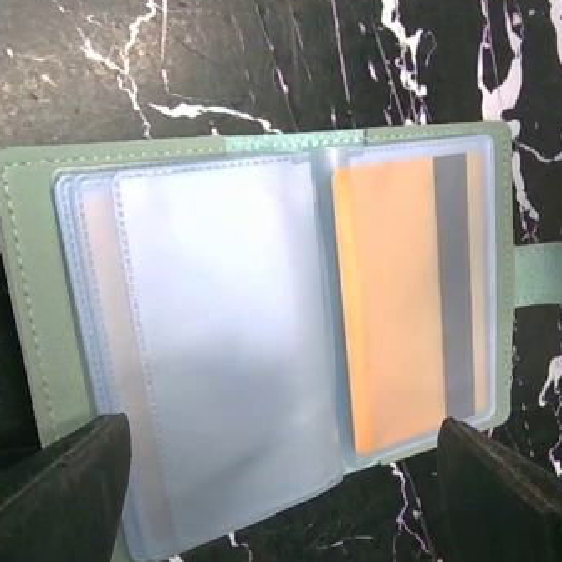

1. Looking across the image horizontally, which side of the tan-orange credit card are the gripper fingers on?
left
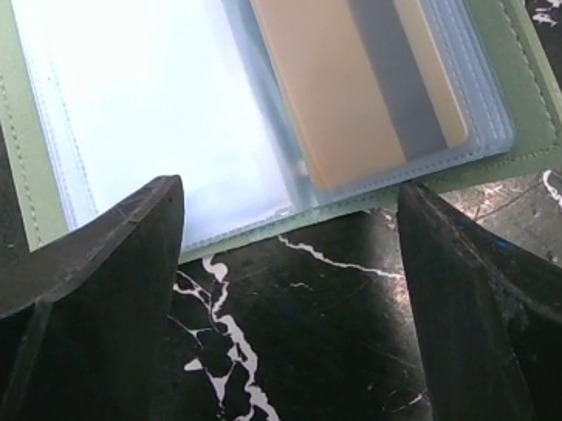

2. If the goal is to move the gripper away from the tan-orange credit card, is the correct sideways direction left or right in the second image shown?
left
